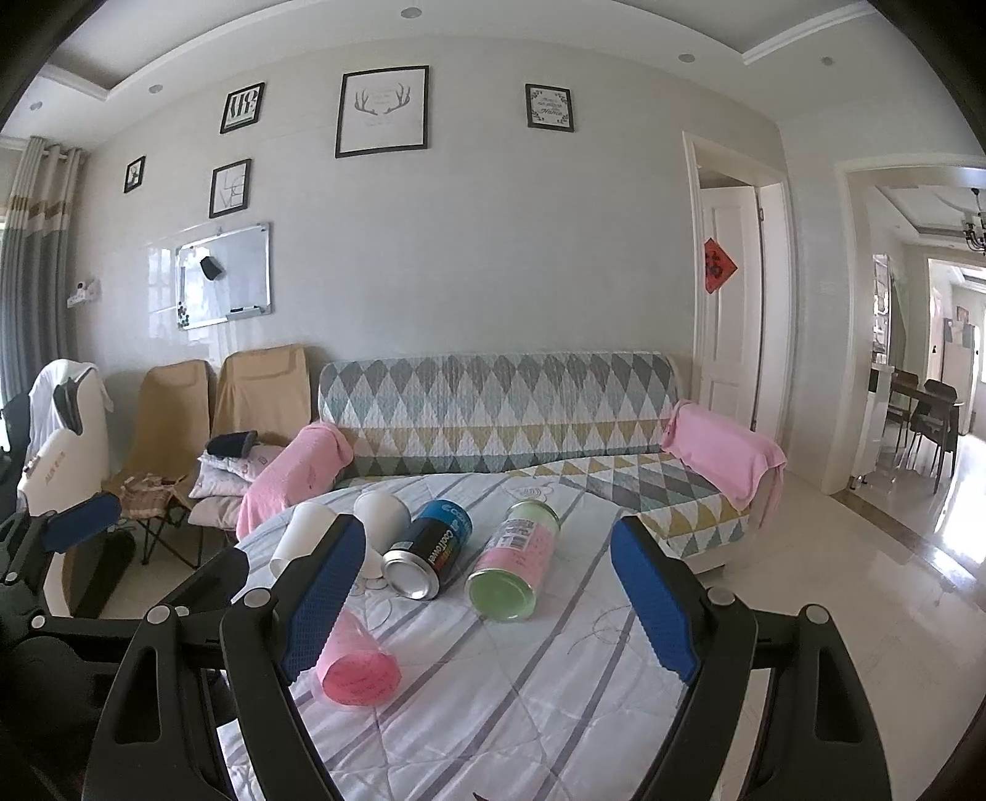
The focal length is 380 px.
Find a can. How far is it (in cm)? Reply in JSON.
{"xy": [416, 563], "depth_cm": 32.9}
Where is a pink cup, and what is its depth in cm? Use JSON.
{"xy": [354, 671], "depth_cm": 21.3}
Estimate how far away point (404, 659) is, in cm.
26.7
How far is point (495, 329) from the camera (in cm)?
159.4
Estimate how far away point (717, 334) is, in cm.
232.2
